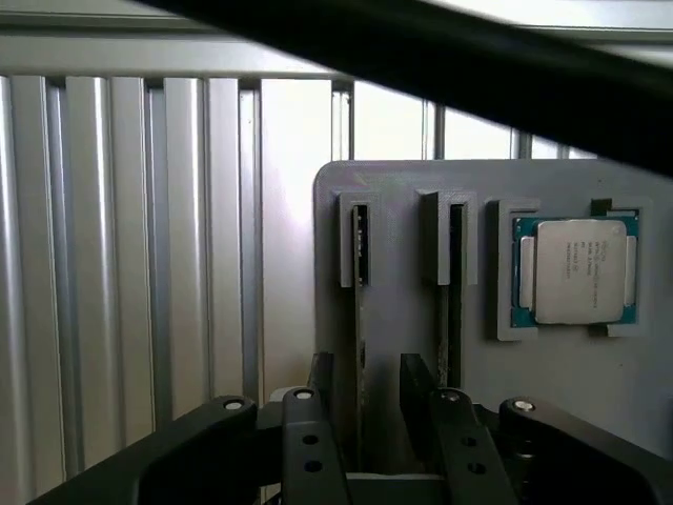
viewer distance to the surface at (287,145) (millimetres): 179
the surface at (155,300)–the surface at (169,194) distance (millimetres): 47
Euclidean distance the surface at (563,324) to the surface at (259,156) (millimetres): 154
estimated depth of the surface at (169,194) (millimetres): 179
